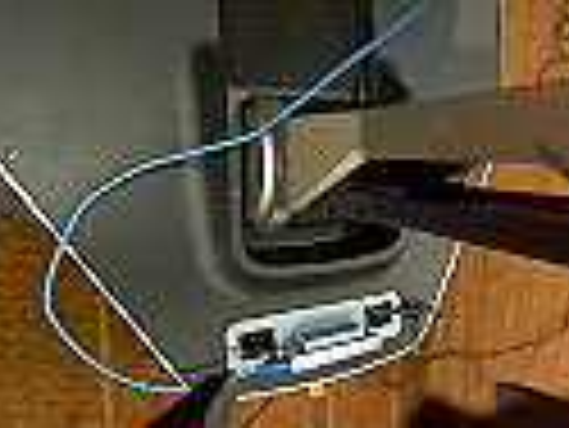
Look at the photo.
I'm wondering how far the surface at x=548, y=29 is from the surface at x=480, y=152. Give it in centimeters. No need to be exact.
~108 centimeters.

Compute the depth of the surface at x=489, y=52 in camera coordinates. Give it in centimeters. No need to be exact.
~56 centimeters.

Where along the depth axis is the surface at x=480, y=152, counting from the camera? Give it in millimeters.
~182 millimeters.

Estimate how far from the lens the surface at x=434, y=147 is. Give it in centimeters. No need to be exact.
~21 centimeters.

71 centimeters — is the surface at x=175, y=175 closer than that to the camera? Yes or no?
Yes.

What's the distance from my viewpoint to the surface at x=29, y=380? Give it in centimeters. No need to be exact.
~65 centimeters.

